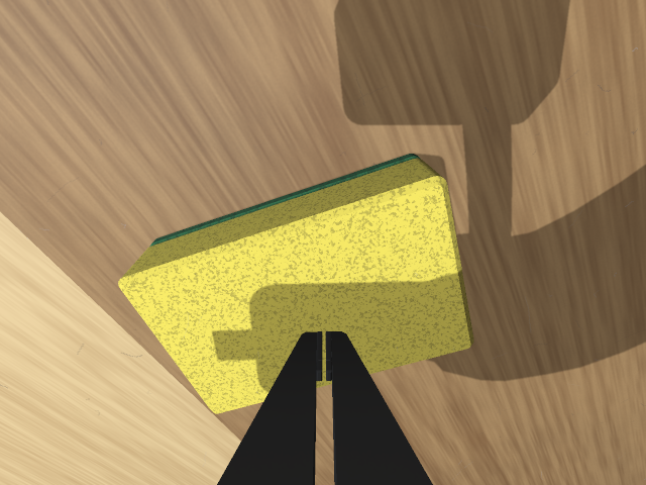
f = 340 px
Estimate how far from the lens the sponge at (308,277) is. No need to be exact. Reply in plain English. Estimated at 109 mm.
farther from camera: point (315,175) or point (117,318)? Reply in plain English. That would be point (117,318).
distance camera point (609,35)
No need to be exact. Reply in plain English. Roughly 108 mm.
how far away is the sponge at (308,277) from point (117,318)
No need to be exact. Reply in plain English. About 99 mm, straight-line.
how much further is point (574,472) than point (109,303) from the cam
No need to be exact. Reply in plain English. Looks like 71 mm.
